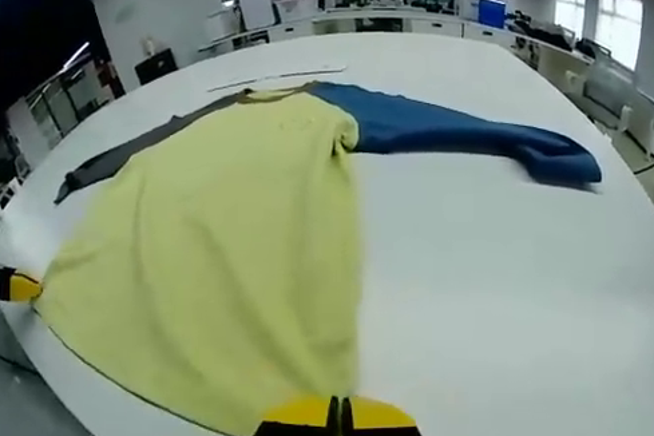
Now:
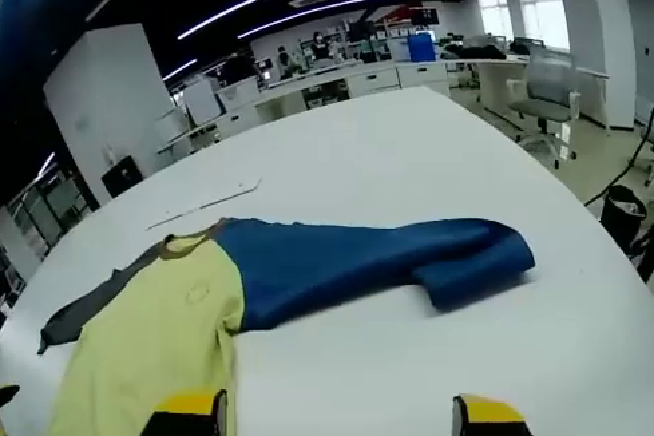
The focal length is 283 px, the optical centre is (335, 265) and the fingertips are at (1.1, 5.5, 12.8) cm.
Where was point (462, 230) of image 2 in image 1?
[550, 138]
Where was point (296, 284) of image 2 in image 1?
[410, 127]
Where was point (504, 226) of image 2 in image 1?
[582, 147]
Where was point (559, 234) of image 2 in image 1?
[614, 176]
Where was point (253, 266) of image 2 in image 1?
[361, 111]
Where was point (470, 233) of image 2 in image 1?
[556, 141]
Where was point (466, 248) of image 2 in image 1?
[553, 149]
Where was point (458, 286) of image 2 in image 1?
[550, 167]
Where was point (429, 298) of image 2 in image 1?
[526, 169]
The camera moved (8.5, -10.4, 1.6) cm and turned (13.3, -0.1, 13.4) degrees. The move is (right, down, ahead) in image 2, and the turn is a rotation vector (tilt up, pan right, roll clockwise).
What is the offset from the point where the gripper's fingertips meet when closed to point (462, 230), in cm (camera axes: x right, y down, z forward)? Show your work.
In image 1: (550, 138)
Lens distortion: too large to triangulate
Depth ≈ 22.6 cm
Right of the camera ≈ 11.0 cm
Down from the camera ≈ -3.0 cm
Offset = (right, down, depth) - fingertips = (11.0, -3.0, 22.6) - (1.1, 5.5, 12.8) = (9.9, -8.5, 9.8) cm
Would closing now pinch that exact spot? no
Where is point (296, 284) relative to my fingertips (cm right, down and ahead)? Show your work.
In image 1: (410, 127)
Lens distortion: too large to triangulate
Depth ≈ 24.9 cm
Right of the camera = (x - centre x) · depth / focal length = (296 - 335) · 24.9 / 283 = -3.4 cm
Down from the camera = (y - centre y) · depth / focal length = (284 - 265) · 24.9 / 283 = 1.7 cm
Offset = (right, down, depth) - fingertips = (-3.4, 1.7, 24.9) - (1.1, 5.5, 12.8) = (-4.5, -3.8, 12.1) cm
Would closing now pinch that exact spot? no
